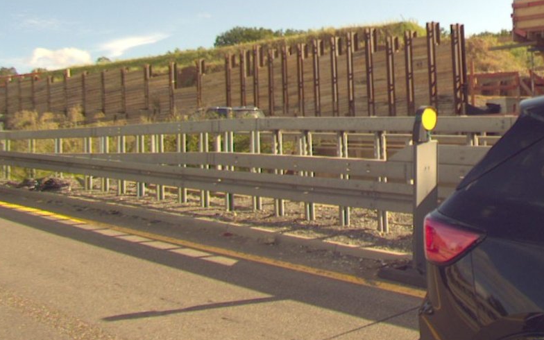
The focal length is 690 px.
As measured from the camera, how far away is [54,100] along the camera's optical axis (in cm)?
5699

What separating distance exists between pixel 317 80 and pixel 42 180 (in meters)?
19.2

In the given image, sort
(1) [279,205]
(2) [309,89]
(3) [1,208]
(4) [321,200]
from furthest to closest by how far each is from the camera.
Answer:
(2) [309,89]
(3) [1,208]
(1) [279,205]
(4) [321,200]

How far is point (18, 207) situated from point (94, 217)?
97.4 inches

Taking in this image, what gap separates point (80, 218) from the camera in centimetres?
1102

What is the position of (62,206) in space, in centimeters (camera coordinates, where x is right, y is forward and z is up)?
(-335, 1257, -54)

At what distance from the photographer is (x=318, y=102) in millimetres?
33141

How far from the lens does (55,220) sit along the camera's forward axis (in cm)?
1086

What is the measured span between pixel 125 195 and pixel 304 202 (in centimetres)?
529

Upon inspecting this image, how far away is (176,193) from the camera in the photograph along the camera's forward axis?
13.2 m

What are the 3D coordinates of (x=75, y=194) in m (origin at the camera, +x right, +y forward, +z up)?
(-3.44, 13.67, -0.38)

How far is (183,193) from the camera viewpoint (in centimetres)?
1171

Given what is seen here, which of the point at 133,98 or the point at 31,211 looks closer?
the point at 31,211

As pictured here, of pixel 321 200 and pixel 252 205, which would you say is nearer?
pixel 321 200

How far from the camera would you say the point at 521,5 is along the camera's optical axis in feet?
77.3

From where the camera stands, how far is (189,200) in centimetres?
1189

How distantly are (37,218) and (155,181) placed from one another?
1.70m

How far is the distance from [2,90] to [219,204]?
59.3m

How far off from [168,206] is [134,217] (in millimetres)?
645

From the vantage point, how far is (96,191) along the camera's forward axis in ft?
46.2

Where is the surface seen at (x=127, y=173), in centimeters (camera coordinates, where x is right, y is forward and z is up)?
(-229, 1223, -3)

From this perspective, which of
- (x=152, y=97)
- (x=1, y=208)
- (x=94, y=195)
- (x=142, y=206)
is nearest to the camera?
(x=142, y=206)

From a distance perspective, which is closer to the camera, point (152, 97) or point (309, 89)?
point (309, 89)
